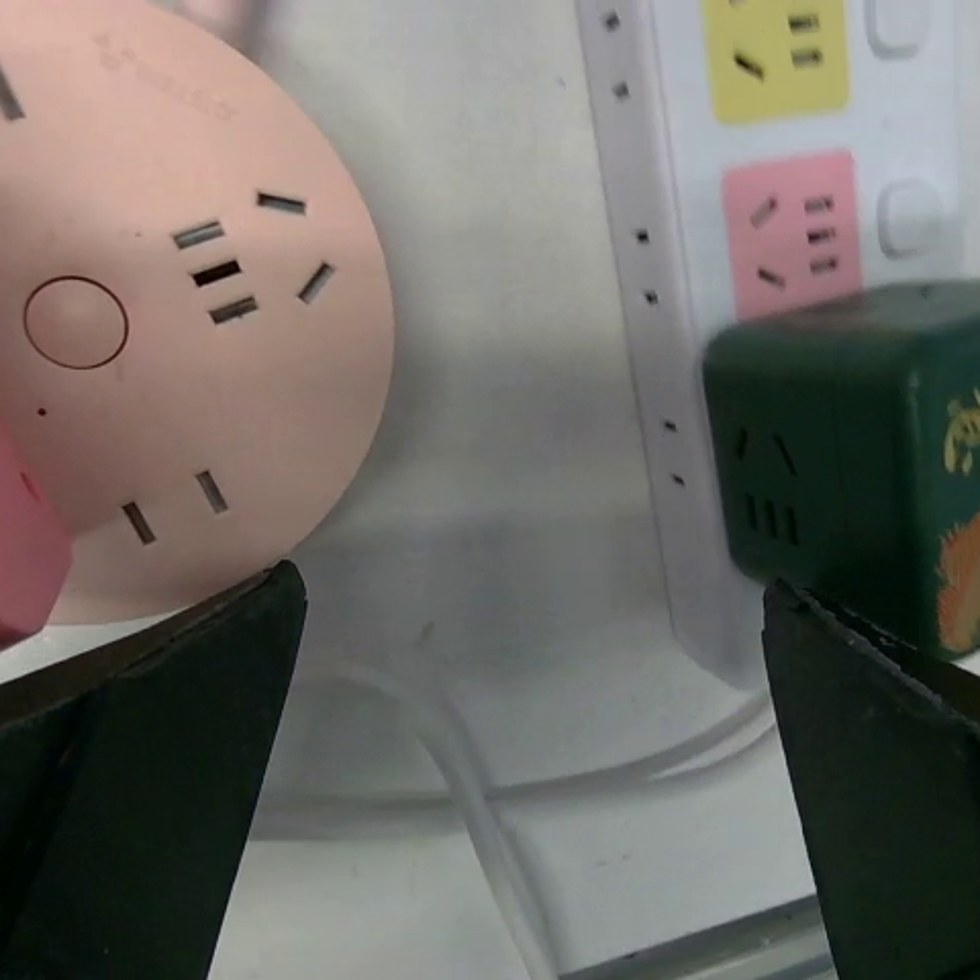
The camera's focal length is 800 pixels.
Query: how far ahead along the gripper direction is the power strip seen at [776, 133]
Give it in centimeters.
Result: 8.0
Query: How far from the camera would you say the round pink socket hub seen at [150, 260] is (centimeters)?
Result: 12.3
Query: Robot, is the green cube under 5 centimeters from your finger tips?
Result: no
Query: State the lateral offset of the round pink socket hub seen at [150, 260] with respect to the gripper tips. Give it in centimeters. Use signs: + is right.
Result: -5.8
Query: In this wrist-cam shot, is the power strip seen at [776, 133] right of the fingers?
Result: yes
